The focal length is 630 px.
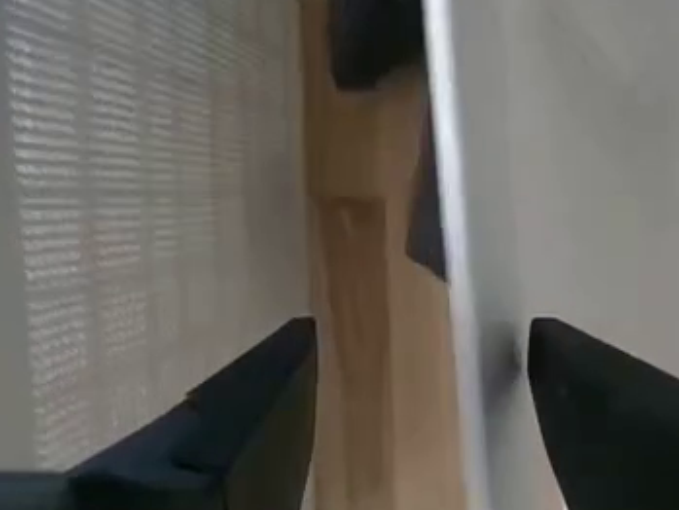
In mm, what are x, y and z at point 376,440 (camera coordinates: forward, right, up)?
(339, 20, -99)

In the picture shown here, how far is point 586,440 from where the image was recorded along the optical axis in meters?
0.082

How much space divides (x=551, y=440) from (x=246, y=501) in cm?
4.9

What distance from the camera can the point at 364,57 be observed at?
29.0 cm

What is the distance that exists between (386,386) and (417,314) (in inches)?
1.71

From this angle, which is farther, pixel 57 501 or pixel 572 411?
pixel 572 411

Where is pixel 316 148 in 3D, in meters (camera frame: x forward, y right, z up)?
(0.327, -0.012, 0.055)

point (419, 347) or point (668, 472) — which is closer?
point (668, 472)

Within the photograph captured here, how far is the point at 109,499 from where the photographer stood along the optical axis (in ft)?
0.125

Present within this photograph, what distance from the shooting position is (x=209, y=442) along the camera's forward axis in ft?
0.212

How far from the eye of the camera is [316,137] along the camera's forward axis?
0.326 meters

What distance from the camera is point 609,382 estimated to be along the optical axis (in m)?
0.079

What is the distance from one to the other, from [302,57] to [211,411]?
27.6 centimetres

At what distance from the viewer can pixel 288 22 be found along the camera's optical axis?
30.5cm

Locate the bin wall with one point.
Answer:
(465, 178)

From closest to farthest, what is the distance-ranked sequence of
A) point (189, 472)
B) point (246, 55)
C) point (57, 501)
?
point (57, 501), point (189, 472), point (246, 55)

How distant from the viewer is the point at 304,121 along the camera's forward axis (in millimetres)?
327

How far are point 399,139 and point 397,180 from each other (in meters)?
0.020
